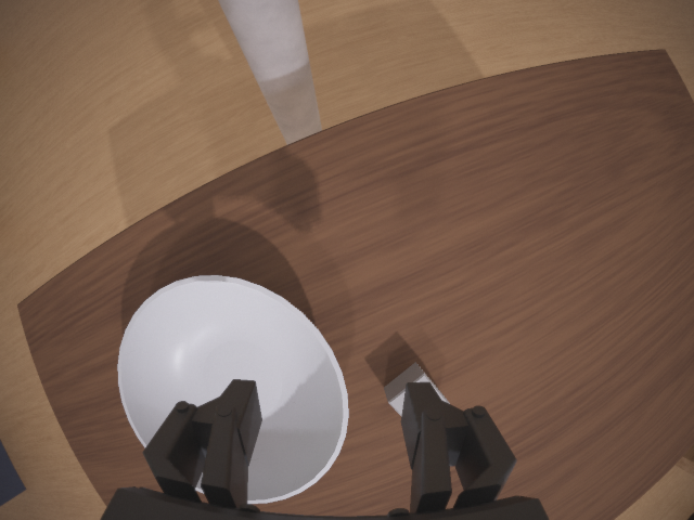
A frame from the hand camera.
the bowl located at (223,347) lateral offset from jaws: left: 8.0 centimetres
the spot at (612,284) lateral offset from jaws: right: 23.5 centimetres
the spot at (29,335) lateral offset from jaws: left: 31.6 centimetres
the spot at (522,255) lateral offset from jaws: right: 13.7 centimetres
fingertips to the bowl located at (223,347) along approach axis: 9.7 centimetres
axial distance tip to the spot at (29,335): 9.9 centimetres
